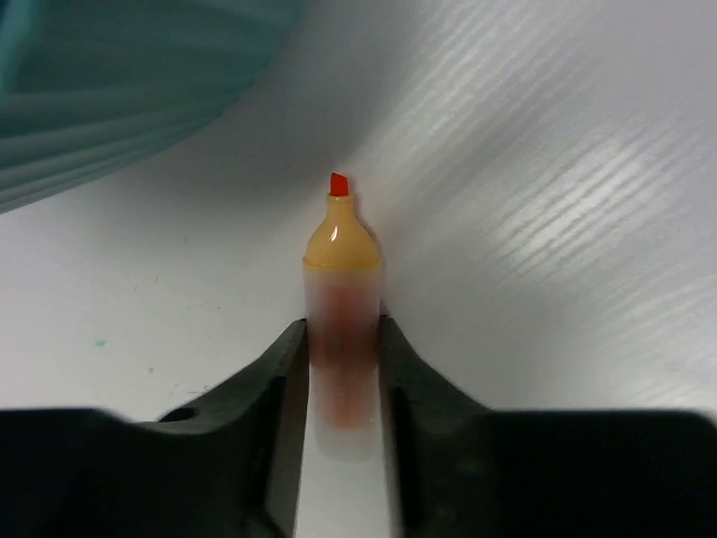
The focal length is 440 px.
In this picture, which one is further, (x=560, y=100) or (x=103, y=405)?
(x=103, y=405)

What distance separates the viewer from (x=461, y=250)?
13.8 centimetres

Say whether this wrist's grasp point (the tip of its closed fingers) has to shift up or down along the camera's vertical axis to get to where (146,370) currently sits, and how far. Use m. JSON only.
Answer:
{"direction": "down", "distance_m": 0.020}

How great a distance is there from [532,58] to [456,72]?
0.019 m

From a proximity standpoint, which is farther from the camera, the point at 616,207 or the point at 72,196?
the point at 72,196

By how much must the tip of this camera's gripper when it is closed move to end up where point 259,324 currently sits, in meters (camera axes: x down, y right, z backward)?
(0.000, -0.031, -0.010)

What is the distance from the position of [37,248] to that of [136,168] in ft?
0.178

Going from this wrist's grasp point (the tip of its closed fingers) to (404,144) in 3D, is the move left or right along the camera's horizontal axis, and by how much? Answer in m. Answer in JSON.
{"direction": "right", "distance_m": 0.018}

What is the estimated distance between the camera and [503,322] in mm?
146

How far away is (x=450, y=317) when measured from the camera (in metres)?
0.148

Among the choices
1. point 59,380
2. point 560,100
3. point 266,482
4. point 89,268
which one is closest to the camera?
point 266,482

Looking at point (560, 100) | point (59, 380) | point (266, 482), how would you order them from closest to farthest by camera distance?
1. point (266, 482)
2. point (560, 100)
3. point (59, 380)

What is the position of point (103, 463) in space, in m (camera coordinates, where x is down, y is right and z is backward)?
(0.017, -0.022, -0.038)

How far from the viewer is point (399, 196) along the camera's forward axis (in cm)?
13.3

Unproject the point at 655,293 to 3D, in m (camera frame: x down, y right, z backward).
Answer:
(0.006, 0.091, -0.135)

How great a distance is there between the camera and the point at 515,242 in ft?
0.441

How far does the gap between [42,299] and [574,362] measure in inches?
7.73

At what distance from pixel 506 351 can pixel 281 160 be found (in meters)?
0.097

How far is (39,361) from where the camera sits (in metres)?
0.182

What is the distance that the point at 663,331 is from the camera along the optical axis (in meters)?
0.140

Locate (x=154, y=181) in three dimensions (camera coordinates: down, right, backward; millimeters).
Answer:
(-29, -66, -141)

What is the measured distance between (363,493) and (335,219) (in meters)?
0.126

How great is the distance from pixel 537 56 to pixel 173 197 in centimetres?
11.5

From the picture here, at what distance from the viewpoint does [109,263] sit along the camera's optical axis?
0.157m

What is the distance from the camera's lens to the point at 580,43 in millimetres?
111

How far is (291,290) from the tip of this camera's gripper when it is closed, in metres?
0.023
